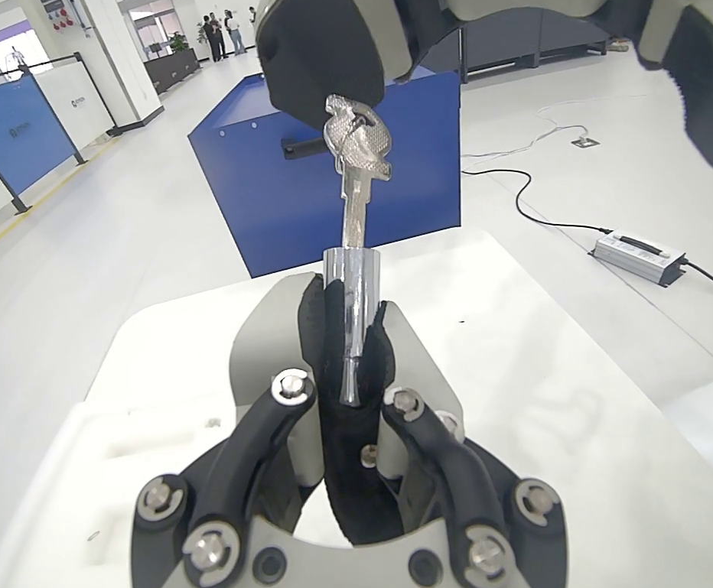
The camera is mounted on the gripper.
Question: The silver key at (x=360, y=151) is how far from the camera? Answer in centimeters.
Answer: Its depth is about 12.9 cm.

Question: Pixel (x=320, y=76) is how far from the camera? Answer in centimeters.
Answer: Its depth is about 13.4 cm.

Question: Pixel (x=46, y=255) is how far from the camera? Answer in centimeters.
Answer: Its depth is about 243.4 cm.

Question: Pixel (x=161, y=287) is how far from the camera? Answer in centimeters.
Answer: Its depth is about 182.2 cm.

